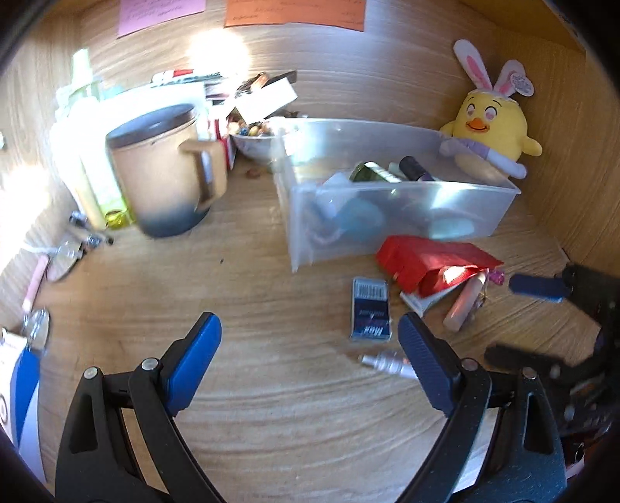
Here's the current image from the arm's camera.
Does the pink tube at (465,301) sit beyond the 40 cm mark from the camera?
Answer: no
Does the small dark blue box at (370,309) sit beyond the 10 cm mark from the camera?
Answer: yes
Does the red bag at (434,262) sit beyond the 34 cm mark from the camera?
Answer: no
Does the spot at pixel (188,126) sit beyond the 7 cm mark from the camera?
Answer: yes
